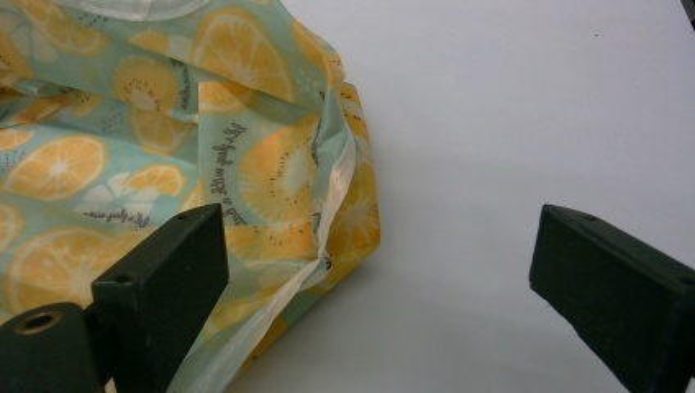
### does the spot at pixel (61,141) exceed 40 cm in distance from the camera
No.

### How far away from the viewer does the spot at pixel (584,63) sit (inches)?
8.3

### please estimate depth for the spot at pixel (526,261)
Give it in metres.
0.149

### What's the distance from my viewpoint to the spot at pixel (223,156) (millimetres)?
135

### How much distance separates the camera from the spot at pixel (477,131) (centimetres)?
18.7

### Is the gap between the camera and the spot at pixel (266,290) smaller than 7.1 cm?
No.

